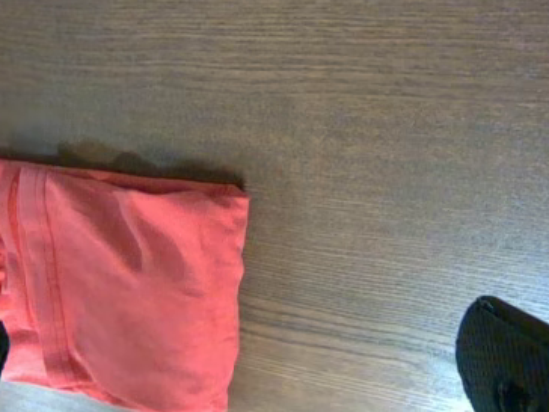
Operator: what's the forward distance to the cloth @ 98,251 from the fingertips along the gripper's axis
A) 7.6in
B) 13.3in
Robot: A)
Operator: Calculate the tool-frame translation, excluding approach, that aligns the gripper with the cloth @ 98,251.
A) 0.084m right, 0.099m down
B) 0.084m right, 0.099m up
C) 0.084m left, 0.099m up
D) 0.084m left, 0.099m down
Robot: D)
